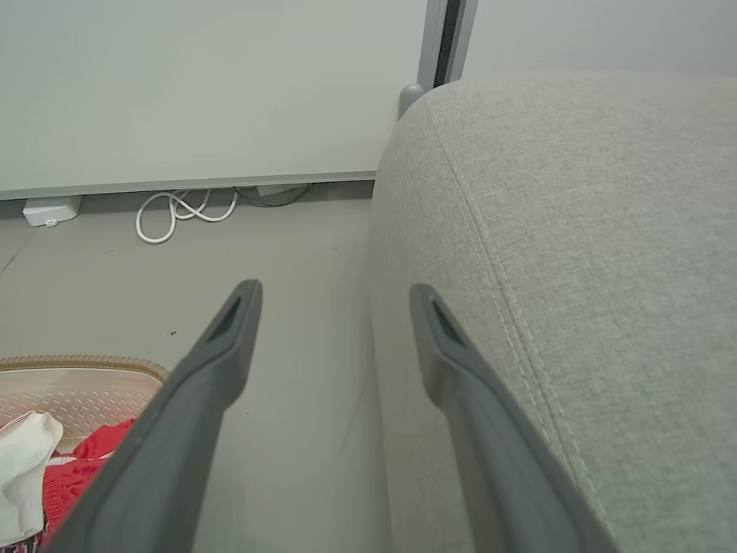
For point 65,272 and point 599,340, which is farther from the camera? Point 65,272.
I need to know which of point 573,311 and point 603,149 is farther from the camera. Point 603,149.
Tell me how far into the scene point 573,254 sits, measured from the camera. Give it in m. 0.183 m.
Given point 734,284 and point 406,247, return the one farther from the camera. Point 406,247.
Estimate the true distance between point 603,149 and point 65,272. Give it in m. 0.772 m.
